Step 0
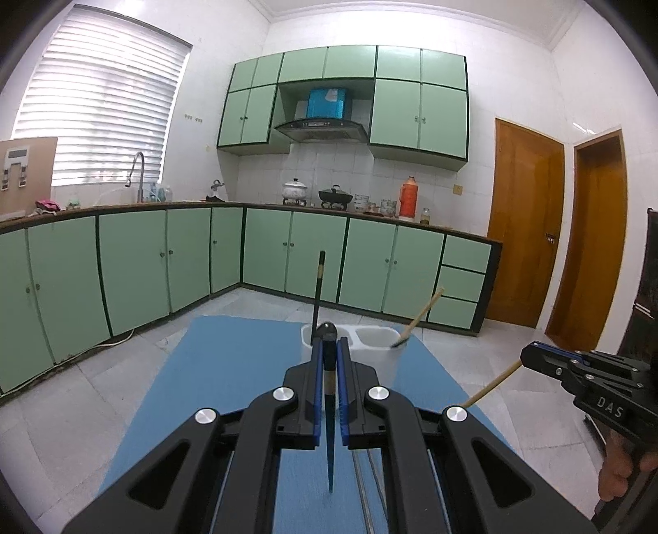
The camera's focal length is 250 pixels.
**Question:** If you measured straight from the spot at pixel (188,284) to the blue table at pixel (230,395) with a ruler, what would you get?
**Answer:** Around 4.9 ft.

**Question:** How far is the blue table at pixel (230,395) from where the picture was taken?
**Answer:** Around 1.1 ft.

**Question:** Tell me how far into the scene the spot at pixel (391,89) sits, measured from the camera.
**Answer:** Around 5.0 ft.

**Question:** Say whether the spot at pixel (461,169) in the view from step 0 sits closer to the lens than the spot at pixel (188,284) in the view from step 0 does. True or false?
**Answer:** False.

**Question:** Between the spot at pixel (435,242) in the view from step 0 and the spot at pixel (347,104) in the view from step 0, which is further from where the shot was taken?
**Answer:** The spot at pixel (347,104) in the view from step 0.

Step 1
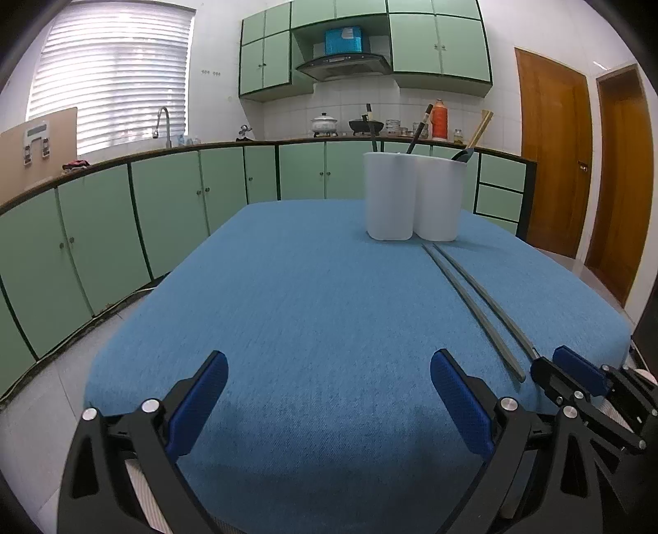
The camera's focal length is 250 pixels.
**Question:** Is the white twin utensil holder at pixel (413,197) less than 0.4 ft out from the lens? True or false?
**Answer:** False.

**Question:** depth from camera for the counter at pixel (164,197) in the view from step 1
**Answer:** Around 3.7 ft.

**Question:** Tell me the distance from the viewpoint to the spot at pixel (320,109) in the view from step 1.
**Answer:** Around 6.9 ft.

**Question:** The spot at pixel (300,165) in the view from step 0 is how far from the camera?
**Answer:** Around 7.6 ft.

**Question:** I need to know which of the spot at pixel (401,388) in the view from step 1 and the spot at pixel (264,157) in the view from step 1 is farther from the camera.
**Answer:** The spot at pixel (264,157) in the view from step 1.

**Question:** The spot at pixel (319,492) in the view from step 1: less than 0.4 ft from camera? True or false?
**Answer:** True.

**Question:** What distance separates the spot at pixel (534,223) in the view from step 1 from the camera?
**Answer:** Around 5.8 ft.

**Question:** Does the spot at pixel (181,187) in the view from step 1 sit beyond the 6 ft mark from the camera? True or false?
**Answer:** False.

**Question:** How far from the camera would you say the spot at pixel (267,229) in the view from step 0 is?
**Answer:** Around 6.7 ft.

